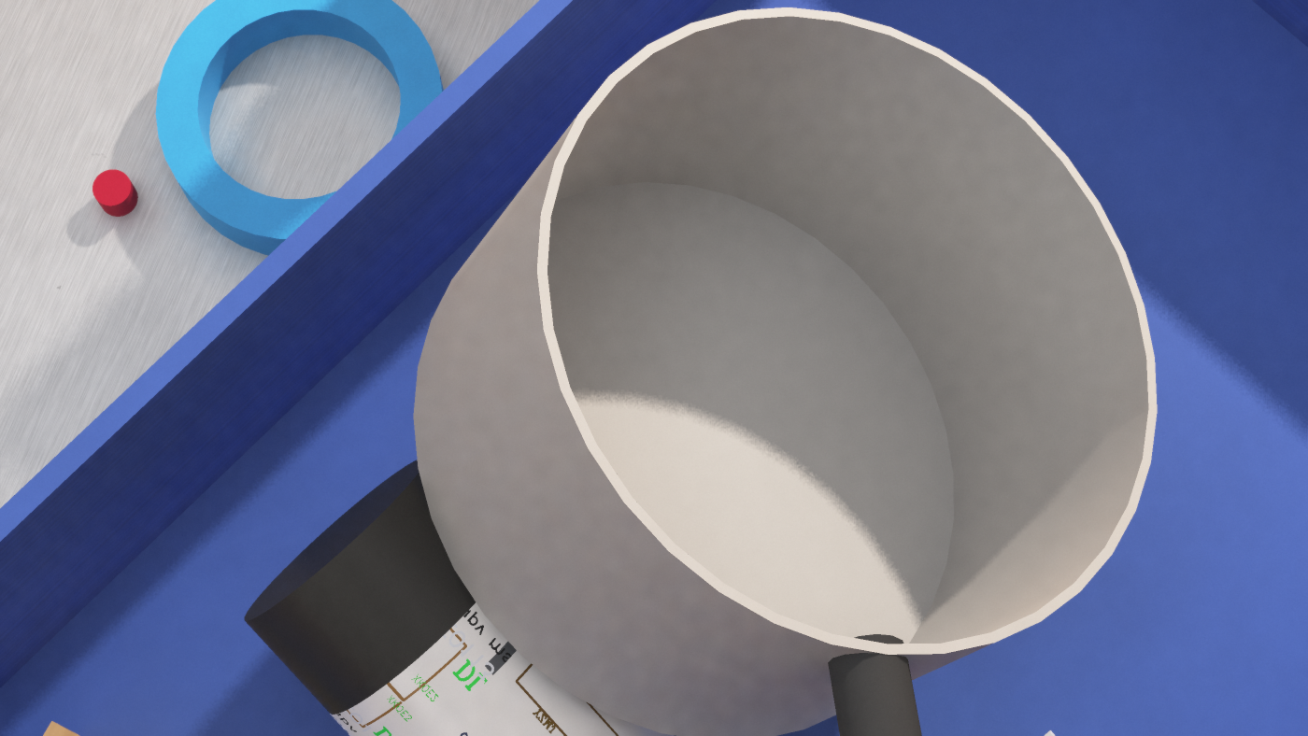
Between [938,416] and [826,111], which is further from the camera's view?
[938,416]

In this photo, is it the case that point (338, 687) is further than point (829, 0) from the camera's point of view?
No

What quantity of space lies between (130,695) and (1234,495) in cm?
40.6

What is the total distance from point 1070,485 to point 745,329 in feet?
0.411

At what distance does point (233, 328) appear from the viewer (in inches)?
31.59

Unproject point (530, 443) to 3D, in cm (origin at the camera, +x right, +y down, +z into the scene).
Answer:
(-3.4, 2.1, 68.2)

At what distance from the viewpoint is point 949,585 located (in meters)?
0.809

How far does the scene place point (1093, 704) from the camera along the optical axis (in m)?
0.879

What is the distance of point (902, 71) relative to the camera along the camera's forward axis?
2.502 ft

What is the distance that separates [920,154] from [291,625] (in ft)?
0.817

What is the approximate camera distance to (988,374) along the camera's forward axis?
2.680 feet

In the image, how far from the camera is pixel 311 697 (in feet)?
2.895

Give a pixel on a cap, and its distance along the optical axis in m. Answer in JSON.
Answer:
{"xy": [115, 192], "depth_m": 0.924}

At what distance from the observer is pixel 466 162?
0.863 meters

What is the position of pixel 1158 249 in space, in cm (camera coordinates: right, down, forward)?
(19.0, -4.4, 92.4)

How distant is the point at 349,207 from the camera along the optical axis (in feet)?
2.651

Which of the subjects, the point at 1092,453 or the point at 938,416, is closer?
the point at 1092,453

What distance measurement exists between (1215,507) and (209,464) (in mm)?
365
